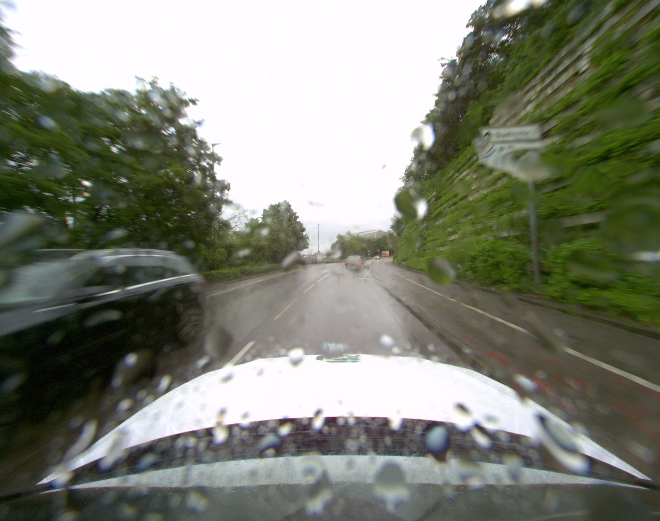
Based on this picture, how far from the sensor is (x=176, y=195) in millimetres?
10700

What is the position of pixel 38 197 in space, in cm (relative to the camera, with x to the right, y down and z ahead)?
(-622, -133, 588)

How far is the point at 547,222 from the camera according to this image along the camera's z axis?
298 inches

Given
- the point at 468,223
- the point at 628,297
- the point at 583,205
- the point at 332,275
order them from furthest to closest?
the point at 332,275, the point at 468,223, the point at 583,205, the point at 628,297

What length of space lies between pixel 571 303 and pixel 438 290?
388 cm

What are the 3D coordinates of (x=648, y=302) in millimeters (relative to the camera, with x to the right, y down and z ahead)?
(5184, 677, 4379)

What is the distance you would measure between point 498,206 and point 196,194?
1155 cm

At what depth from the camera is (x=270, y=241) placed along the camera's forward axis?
27528 mm

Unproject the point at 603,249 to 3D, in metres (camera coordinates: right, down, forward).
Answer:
(5.89, -0.23, 5.76)

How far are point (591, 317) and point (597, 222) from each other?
2.96m

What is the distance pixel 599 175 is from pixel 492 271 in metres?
3.53

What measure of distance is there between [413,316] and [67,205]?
8539 mm

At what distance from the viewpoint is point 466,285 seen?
9743 mm

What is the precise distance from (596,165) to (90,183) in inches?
510

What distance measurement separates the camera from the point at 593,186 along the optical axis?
629 cm

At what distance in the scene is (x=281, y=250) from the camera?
2777 centimetres

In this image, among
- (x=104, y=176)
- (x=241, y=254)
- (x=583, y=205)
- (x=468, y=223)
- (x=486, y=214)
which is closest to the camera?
(x=583, y=205)

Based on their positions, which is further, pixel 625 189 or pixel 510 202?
pixel 510 202

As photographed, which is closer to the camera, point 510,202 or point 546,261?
point 546,261

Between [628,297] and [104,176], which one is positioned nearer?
[628,297]

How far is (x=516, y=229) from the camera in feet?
28.1

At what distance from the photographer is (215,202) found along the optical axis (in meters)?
11.9

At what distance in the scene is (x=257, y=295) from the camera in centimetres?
1028
